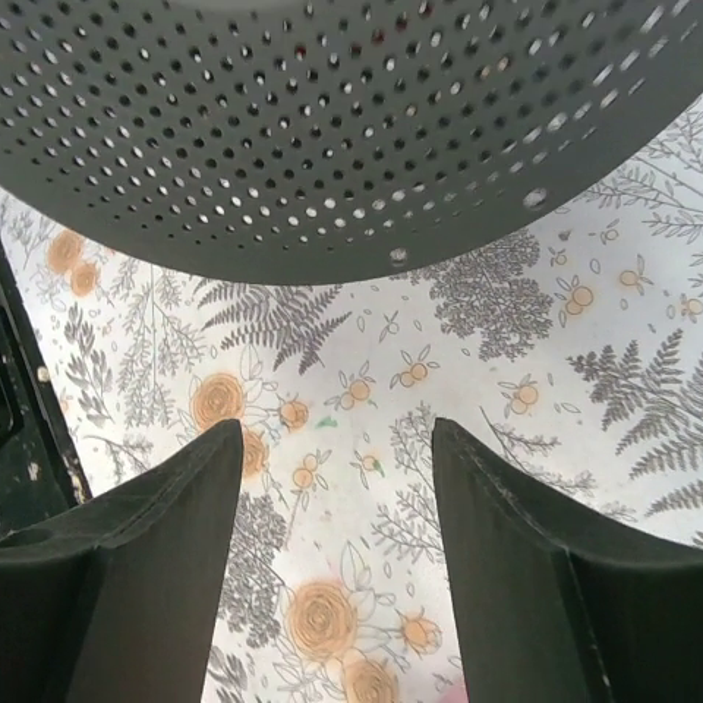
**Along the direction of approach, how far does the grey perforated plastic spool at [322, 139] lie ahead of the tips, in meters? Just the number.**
0.020

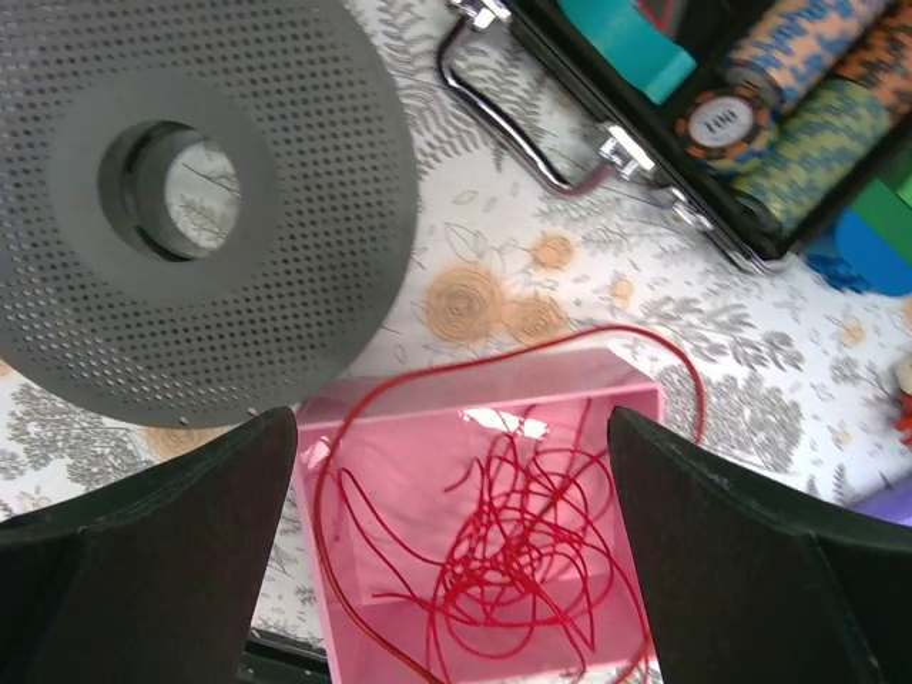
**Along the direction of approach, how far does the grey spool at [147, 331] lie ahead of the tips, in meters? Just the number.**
0.072

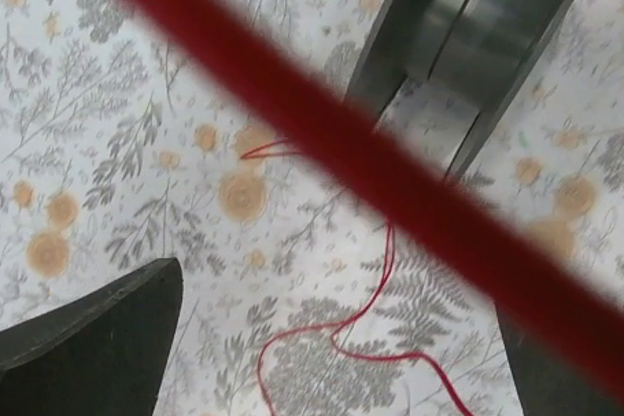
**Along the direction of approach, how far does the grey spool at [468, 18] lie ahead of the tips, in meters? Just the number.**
0.163

